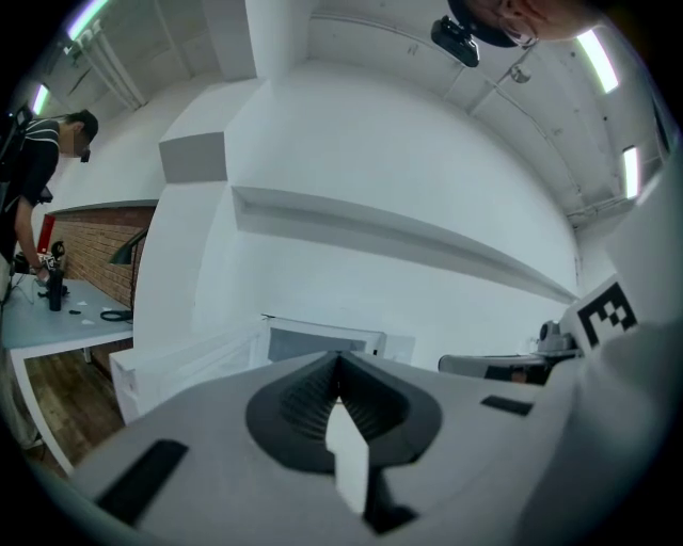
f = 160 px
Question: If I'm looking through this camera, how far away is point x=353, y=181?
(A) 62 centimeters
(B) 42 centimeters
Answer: (A) 62 centimeters

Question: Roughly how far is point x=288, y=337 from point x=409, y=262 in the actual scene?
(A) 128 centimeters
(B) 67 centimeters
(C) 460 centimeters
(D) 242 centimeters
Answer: (B) 67 centimeters

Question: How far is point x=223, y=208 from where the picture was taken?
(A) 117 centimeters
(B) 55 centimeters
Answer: (B) 55 centimeters

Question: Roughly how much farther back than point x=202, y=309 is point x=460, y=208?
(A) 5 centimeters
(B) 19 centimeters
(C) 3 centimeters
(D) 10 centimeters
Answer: (B) 19 centimeters

